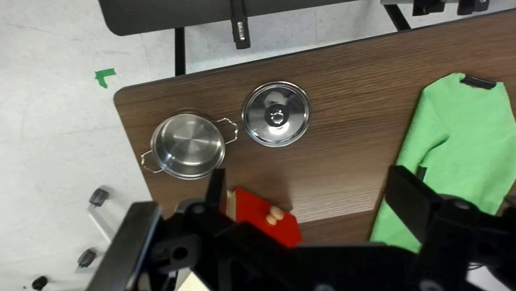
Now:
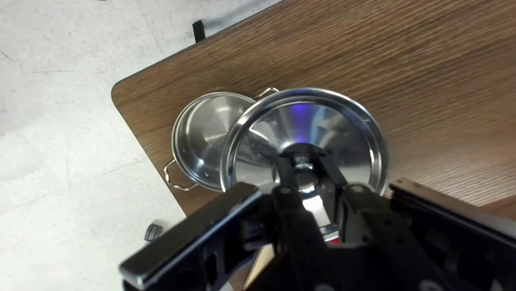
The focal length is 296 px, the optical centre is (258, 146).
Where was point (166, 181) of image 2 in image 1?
[141, 163]
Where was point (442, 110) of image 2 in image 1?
[329, 151]
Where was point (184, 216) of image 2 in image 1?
[135, 186]
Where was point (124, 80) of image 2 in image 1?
[126, 89]
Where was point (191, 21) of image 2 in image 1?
hidden
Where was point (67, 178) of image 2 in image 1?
[21, 131]
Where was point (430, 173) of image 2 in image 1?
[317, 188]
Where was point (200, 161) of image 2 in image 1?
[169, 155]
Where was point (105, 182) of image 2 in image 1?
[59, 142]
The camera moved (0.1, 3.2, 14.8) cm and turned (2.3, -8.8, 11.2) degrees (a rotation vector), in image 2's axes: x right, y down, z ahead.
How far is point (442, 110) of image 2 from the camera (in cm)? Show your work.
Match in image 1: (329, 151)
Lens distortion: small
Without the rotation = (329, 151) rotated by (-2.3, 8.8, -11.2) degrees = (380, 144)
Shift in x = 380 - 442 = -62 px
Pixels from centre = 380 - 258 = 122 px
Depth = (focal length × move right - pixels from centre × move ahead) / shift = (296 × 0.1 - 122 × 14.8) / (-62) = (29.6 - 1805.6) / (-62) = -1776 / (-62) = 28.6 cm
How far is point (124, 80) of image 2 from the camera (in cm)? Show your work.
Match in image 1: (126, 89)
Lens distortion: small
Without the rotation = (126, 89) rotated by (-2.3, 8.8, -11.2) degrees = (171, 125)
Shift in x = 171 - 124 = 47 px
Pixels from centre = 171 - 258 = -87 px
Depth = (focal length × move right - pixels from centre × move ahead) / shift = (296 × 0.1 - (-87) × 14.8) / 47 = (29.6 - (-1287.6)) / 47 = 1317.2 / 47 = 28.0 cm
